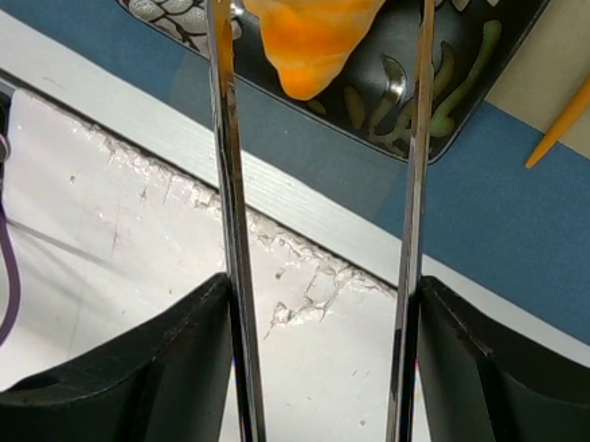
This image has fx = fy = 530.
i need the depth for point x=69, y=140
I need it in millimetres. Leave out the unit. 362
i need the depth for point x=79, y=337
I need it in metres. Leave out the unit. 0.459
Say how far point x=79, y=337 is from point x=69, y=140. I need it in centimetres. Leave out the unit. 18.4
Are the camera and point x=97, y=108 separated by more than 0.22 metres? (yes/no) yes
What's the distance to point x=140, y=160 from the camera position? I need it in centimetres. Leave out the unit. 35.0
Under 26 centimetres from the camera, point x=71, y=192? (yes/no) no
